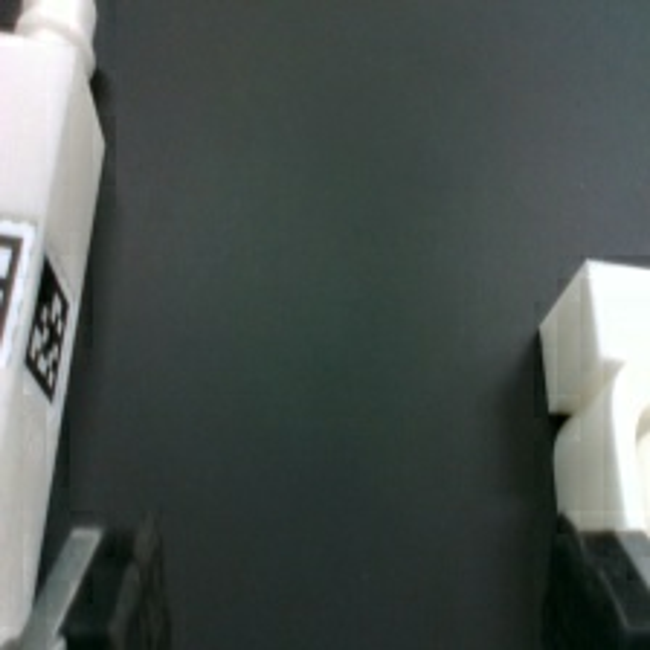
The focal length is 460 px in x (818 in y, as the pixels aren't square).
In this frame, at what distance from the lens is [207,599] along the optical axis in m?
0.143

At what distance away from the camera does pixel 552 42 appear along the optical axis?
0.223 metres

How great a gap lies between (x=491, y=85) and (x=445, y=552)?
4.89 inches

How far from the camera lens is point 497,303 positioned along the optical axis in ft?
0.600

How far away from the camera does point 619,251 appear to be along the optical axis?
196 millimetres

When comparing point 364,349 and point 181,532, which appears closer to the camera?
point 181,532

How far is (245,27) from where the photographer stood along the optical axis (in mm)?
202

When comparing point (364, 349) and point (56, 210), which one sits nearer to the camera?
point (56, 210)

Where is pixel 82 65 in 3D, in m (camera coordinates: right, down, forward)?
(-0.084, -0.049, 0.156)

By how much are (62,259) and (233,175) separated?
63 mm

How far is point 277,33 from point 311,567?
0.130 meters

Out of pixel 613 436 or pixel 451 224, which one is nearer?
pixel 613 436

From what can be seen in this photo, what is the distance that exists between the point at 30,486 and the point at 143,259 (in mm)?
57

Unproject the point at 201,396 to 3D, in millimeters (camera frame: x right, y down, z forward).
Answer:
(-44, 15, 159)

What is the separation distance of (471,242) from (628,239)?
7.1cm

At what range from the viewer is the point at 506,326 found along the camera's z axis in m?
0.181

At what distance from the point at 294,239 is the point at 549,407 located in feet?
0.340

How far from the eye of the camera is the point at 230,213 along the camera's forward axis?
0.585ft

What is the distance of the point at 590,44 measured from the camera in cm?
22.6

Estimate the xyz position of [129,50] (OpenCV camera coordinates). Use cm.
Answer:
(-8.3, -6.3, 19.1)

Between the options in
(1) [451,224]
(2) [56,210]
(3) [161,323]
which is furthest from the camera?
(1) [451,224]

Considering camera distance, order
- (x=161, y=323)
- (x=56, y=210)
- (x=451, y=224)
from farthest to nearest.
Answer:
(x=451, y=224), (x=161, y=323), (x=56, y=210)

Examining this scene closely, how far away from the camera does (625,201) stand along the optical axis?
20.3cm
